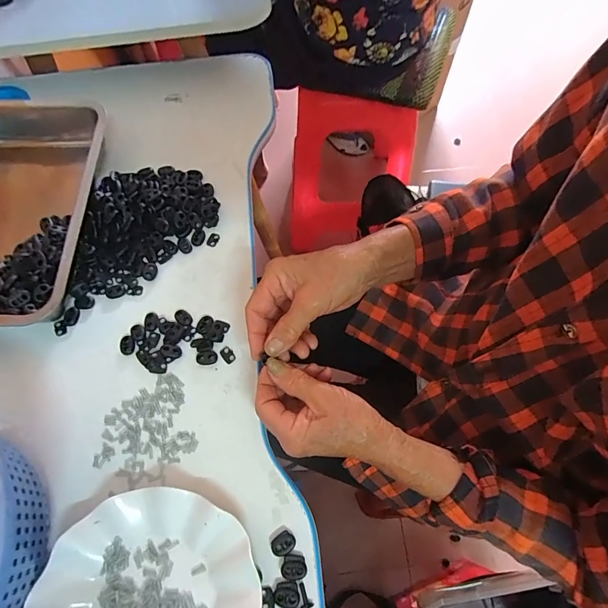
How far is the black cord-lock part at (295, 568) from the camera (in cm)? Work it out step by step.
Opposite edges: (293, 552), (293, 581)
True size ~ 2.4 cm
Size in the image = 581 - 552 = 29 px
Focal length ~ 370 px
Distance from the camera = focal length * true size / size in the image = 370 * 2.4 / 29 = 30.6 cm
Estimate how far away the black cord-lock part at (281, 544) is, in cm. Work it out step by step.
Opposite edges: (272, 553), (292, 533)
True size ~ 2.4 cm
Size in the image = sqrt((292 - 272)**2 + (553 - 533)**2) = 28 px
Distance from the camera = focal length * true size / size in the image = 370 * 2.4 / 28 = 31.7 cm
